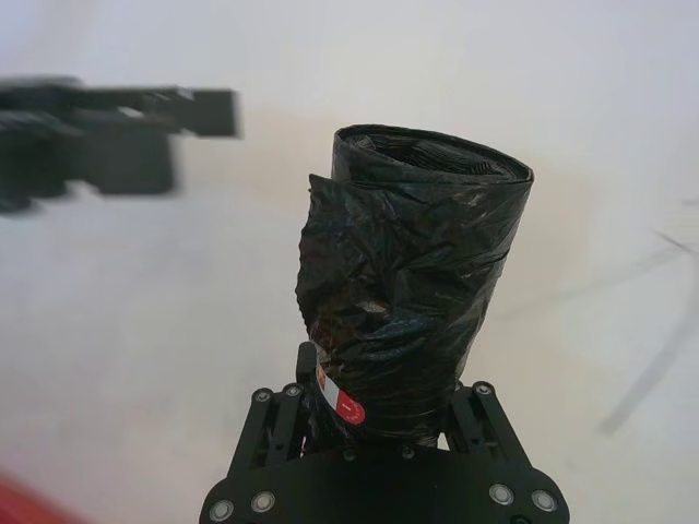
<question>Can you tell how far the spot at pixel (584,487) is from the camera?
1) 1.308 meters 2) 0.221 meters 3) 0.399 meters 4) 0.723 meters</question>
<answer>2</answer>
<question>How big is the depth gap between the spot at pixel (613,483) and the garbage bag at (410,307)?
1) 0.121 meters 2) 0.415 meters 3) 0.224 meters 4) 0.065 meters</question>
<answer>1</answer>
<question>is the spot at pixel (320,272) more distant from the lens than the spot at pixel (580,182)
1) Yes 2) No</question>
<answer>2</answer>
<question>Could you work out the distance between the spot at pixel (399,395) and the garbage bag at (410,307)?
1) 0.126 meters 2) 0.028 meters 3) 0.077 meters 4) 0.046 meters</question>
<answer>2</answer>
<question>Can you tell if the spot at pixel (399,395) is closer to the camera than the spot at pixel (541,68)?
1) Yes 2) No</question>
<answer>1</answer>
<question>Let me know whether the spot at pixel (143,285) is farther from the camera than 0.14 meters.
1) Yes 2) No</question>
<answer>1</answer>
